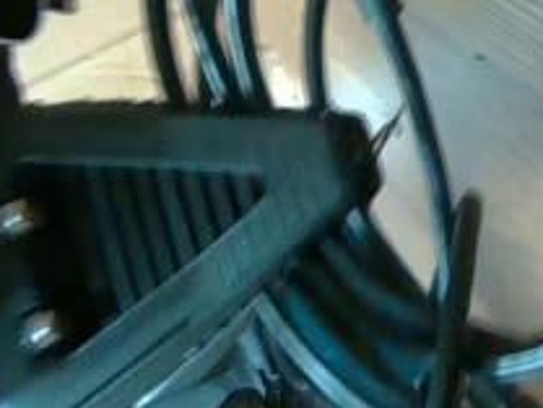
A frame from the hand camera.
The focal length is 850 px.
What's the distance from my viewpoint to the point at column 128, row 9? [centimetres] The point at column 128, row 9 is at a depth of 84 cm.
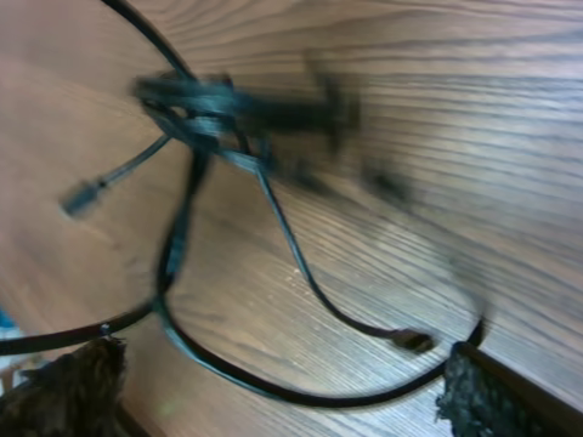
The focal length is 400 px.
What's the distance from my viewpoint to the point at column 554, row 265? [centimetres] The point at column 554, row 265 is at a depth of 22 cm.
